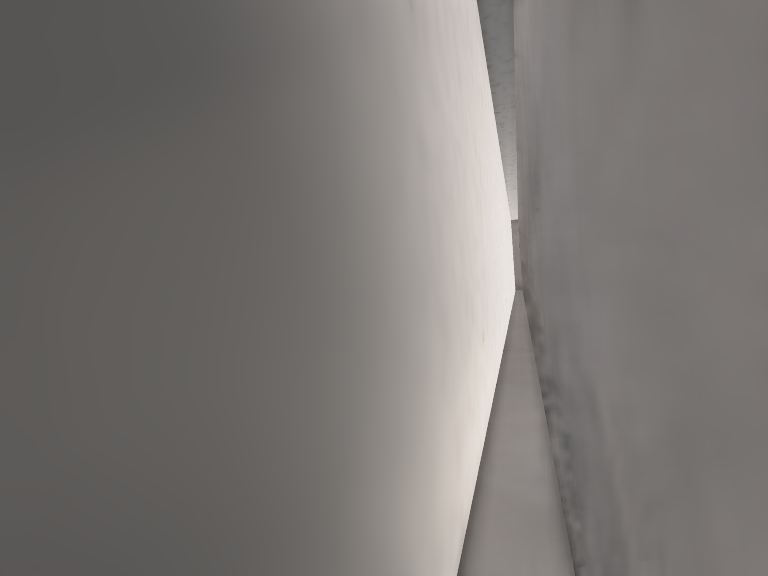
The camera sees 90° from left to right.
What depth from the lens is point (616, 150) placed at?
0.232m

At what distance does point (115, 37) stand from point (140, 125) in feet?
0.095

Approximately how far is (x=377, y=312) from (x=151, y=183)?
0.793 ft

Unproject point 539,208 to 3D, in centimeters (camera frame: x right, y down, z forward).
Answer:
(40.3, -20.6, 99.8)

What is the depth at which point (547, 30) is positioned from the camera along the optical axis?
558 mm

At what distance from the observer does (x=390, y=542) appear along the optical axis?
0.360m

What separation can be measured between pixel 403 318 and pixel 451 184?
1.632ft

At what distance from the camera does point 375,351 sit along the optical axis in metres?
0.353

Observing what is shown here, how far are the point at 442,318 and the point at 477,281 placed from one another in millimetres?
622

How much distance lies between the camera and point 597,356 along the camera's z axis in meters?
0.335

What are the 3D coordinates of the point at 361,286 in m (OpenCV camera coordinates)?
(-0.019, -0.001, 0.331)

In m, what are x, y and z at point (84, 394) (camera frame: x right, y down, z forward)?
(-0.092, 0.033, 0.119)

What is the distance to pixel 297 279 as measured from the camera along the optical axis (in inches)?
9.30

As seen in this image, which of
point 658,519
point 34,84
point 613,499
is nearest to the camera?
point 34,84

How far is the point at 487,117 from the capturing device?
2.414 meters

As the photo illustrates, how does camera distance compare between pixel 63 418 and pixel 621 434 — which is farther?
pixel 621 434

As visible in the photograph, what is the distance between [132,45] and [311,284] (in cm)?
14.7

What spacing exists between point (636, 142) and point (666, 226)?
0.058 m

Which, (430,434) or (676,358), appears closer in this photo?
(676,358)

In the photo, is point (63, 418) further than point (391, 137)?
No

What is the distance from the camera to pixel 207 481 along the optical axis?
0.529 feet

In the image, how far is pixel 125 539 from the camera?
128mm

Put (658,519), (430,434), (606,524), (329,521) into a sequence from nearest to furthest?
(658,519) < (329,521) < (606,524) < (430,434)
